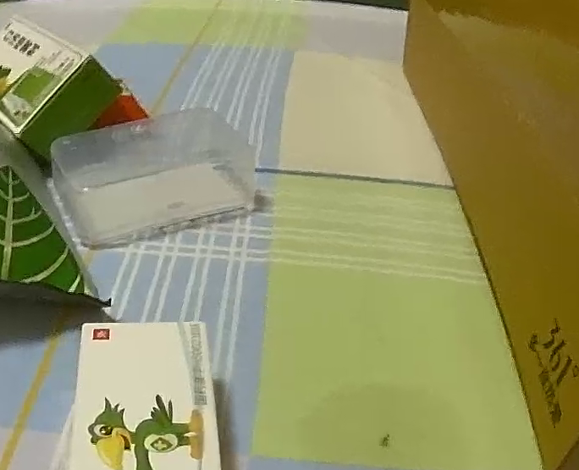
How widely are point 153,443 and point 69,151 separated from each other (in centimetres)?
18.3

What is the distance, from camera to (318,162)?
0.34 metres

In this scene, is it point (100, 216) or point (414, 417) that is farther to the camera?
point (100, 216)

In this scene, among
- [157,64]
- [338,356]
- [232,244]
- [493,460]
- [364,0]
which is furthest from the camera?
[364,0]

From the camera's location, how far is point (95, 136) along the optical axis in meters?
0.29

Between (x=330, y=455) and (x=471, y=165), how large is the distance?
0.556 ft

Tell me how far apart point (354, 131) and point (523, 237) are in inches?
6.16

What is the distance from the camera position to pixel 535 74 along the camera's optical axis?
0.721 ft

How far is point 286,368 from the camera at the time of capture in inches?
8.64

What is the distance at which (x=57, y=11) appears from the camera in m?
0.54

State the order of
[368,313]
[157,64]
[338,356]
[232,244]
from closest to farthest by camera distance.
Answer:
[338,356] → [368,313] → [232,244] → [157,64]

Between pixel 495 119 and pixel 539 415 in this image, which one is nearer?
pixel 539 415

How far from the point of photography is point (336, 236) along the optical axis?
286mm

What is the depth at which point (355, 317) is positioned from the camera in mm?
245

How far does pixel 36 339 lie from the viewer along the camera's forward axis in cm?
21.8

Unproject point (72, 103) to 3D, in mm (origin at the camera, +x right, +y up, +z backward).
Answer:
(-107, 70, -308)

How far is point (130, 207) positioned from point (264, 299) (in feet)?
0.27

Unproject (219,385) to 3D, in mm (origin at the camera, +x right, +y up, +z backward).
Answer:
(-23, -51, -209)

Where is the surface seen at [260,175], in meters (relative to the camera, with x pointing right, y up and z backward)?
(-0.014, 0.030, -0.322)

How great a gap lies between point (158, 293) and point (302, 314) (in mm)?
57

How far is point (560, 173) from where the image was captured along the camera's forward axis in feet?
0.66

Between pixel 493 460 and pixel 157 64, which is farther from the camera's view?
pixel 157 64

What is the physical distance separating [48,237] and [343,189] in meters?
0.15
